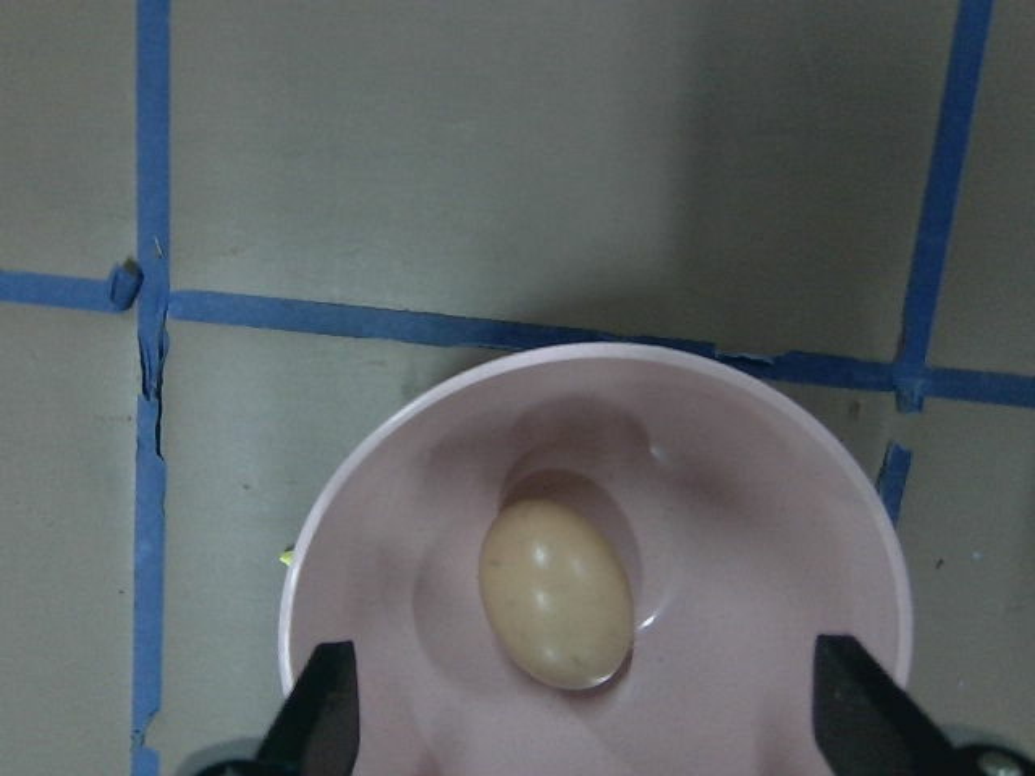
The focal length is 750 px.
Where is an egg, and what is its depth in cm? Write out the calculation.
Location: (552, 574)
Endpoints: (524, 500), (587, 688)
Span in pixels = √((587 − 524)² + (688 − 500)²) = 198 px
Real span ≈ 5.6 cm
Depth = focal length × real span / span in pixels = 750 × 5.6 / 198 = 21.2 cm
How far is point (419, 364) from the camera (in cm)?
23.5
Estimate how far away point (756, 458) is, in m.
0.20
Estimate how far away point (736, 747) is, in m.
0.21
